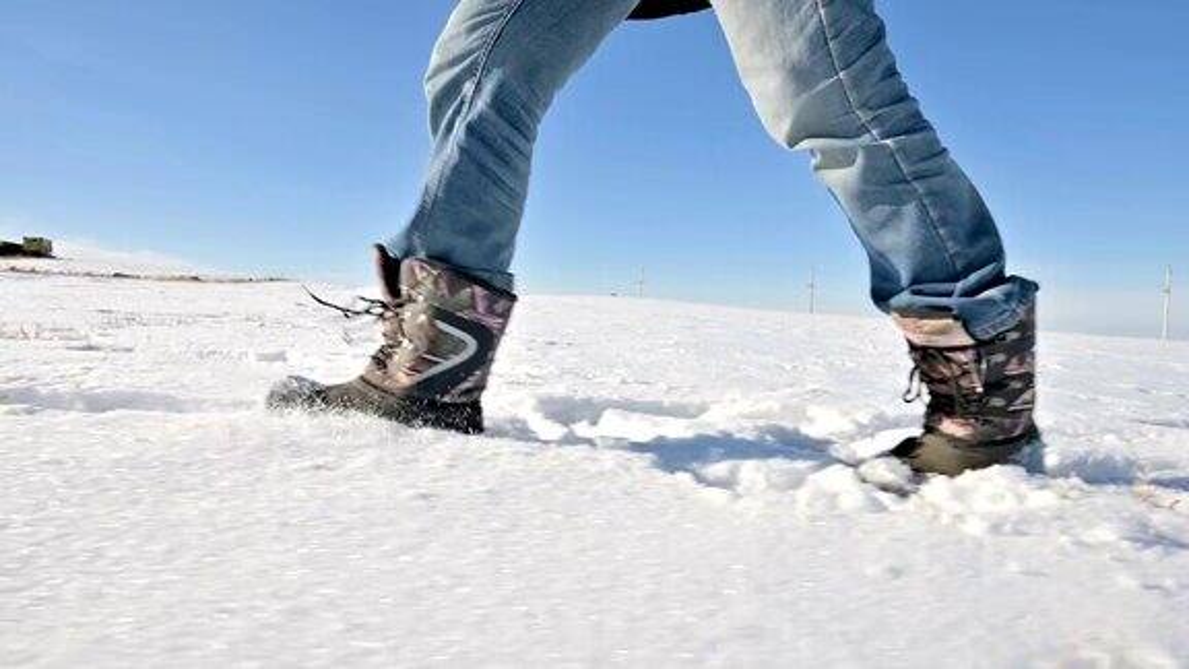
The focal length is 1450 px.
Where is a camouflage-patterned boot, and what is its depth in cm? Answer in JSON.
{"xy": [420, 352], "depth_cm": 193.8}
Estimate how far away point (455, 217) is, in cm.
193.0
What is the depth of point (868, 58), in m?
1.760
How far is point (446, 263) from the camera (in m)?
1.936
